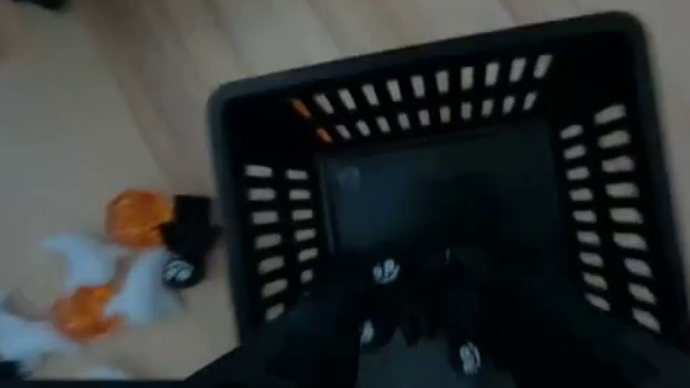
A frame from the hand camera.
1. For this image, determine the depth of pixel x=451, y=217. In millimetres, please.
~167 mm
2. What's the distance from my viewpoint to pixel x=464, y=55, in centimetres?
~12.3 cm
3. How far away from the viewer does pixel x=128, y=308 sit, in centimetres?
~18.3 cm
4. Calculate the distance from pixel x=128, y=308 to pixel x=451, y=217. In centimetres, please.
~12.4 cm
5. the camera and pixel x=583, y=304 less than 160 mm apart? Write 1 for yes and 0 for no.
1
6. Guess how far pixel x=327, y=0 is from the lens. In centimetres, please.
~18.2 cm
